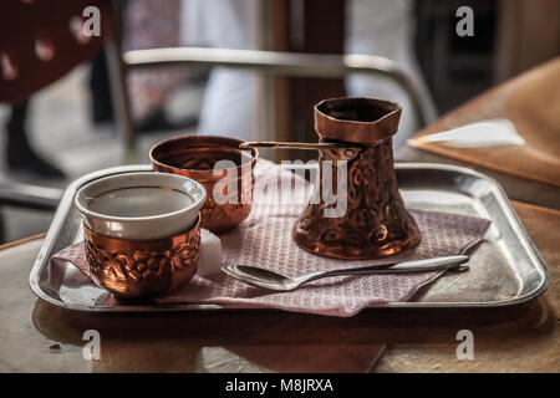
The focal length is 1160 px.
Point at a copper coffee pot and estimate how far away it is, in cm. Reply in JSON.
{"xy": [362, 184], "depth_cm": 64.1}
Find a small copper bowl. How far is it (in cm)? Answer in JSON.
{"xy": [142, 263], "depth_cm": 57.9}
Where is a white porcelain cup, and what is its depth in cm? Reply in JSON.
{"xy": [141, 205], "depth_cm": 62.0}
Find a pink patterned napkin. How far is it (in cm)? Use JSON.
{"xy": [294, 261], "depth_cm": 64.6}
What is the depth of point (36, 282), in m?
0.612
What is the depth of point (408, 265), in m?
0.630
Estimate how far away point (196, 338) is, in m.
0.581
